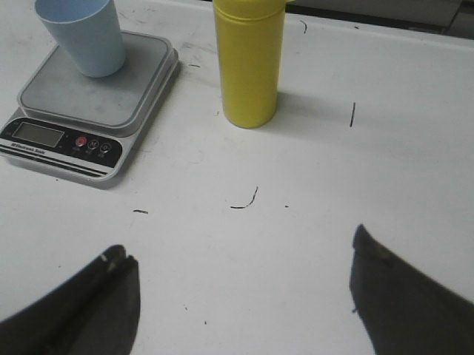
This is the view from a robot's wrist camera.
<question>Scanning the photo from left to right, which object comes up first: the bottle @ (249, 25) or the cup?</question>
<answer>the cup</answer>
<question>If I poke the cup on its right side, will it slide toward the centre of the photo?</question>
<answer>no</answer>
